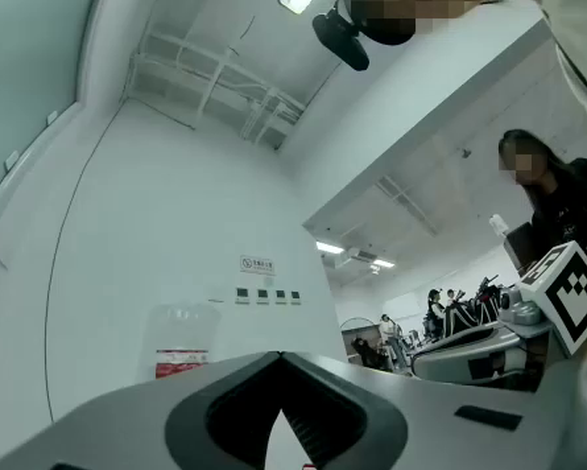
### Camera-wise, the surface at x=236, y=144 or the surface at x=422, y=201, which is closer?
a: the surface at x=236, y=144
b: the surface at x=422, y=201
a

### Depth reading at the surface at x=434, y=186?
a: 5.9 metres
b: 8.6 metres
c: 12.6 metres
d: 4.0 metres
d

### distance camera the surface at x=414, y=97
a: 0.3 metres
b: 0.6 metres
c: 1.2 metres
c

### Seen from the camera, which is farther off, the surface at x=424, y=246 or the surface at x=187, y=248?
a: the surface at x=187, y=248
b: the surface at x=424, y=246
b

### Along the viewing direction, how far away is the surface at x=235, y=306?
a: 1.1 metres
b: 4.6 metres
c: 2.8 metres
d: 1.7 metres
a

